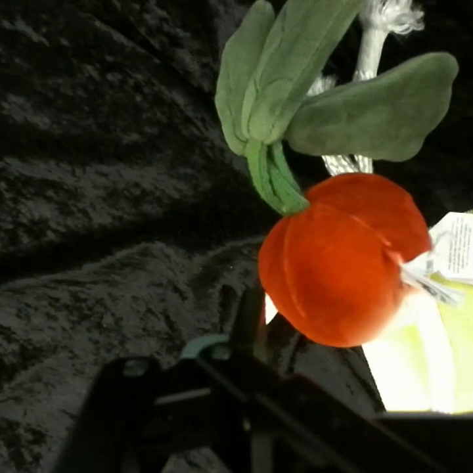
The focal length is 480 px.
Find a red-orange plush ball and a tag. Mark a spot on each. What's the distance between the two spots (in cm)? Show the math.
Red-orange plush ball: at (337, 247), depth ≈ 18.7 cm
Tag: at (466, 232), depth ≈ 24.0 cm
Offset in the image plane ≈ 6.8 cm
Depth offset = 24.0 − 18.7 = 5.3 cm
Total distance = √(offset in the image plane² + depth offset²) = √(6.8² + 5.3²) = 8.6 cm
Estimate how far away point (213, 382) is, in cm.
10.6
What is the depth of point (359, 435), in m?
0.081
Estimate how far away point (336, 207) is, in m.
0.196
